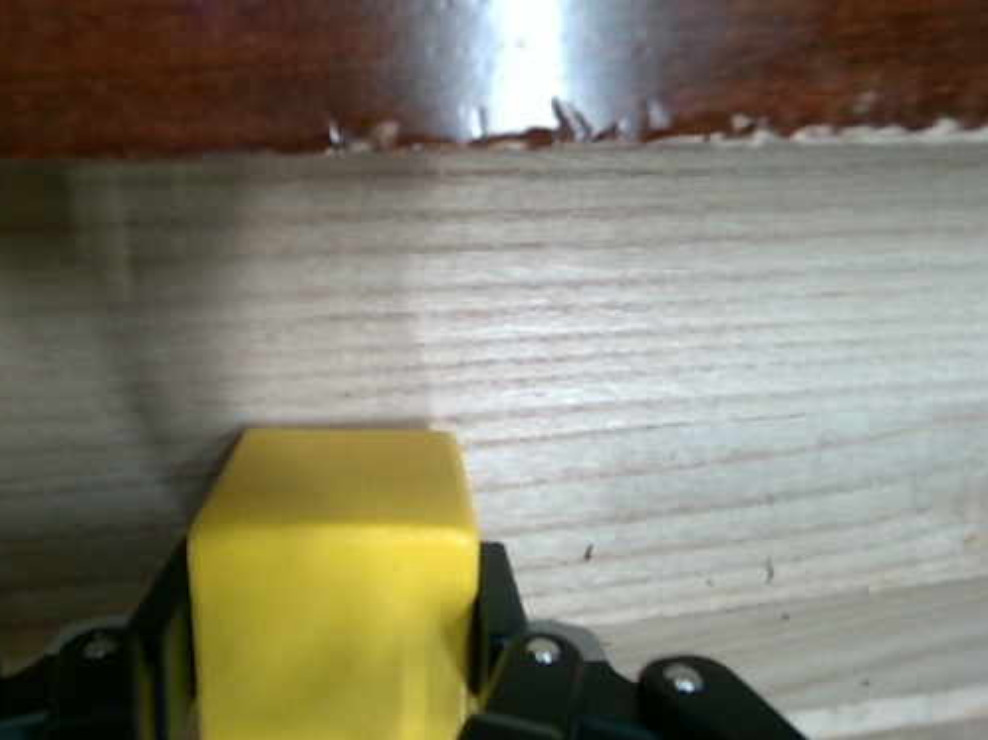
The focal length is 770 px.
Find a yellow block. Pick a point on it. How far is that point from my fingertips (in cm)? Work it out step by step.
Where the fingertips would meet: at (347, 584), depth ≈ 16.4 cm
Yellow block: at (334, 538), depth ≈ 12.9 cm
Ahead = object depth − fingertip depth = 12.9 − 16.4 = -3.5 cm
Right of the fingertips ≈ 0.0 cm
Down from the fingertips ≈ -2.0 cm
Straight-line distance = √(ahead² + right² + down²) = √((-3.5)² + 0.0² + (-2.0)²) = 4.0 cm
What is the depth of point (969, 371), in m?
0.203
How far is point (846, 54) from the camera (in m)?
0.093
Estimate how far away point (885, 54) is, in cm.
9.4
